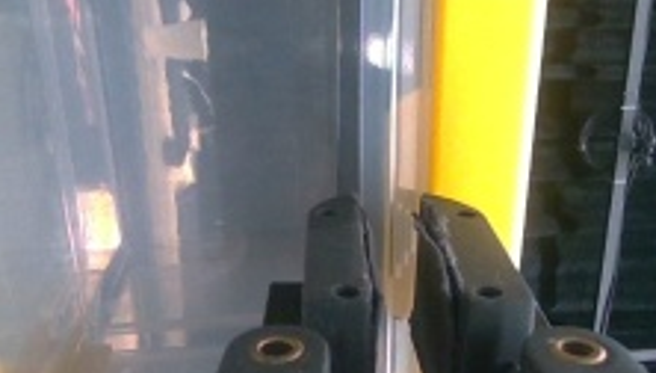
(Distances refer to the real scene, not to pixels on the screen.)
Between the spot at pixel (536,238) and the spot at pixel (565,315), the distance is 32 centimetres.
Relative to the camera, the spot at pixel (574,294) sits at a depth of 224 centimetres.
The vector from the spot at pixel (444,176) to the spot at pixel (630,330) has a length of 251 centimetres.
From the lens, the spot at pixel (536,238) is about 218 centimetres away.
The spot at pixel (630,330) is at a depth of 229 centimetres.
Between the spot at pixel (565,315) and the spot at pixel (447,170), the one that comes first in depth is the spot at pixel (447,170).
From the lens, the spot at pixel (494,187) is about 9 centimetres away.
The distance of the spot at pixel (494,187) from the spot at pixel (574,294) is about 234 centimetres.
